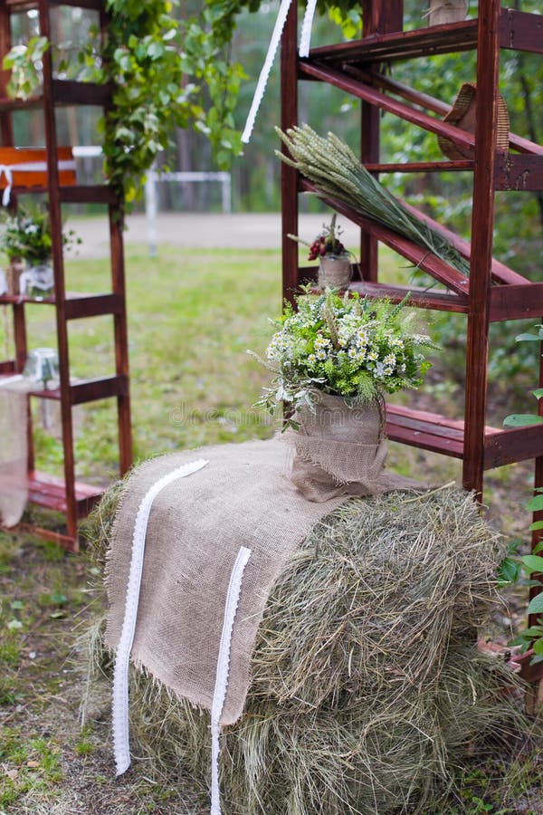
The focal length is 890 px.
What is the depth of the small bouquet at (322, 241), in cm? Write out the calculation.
Edges: (287, 237), (336, 220)
Physical size: about 18.4 cm
Size in pixels = sqrt((336 - 287)^2 + (237 - 220)^2) = 52 px
Depth = focal length * physical size / size in pixels = 890 * 18.4 / 52 = 314.9 cm
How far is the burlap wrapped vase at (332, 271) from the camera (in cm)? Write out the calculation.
Edges: (335, 256), (335, 290)
Physical size: about 11.8 cm
Size in pixels = 290 - 256 = 34 px
Depth = focal length * physical size / size in pixels = 890 * 11.8 / 34 = 308.9 cm
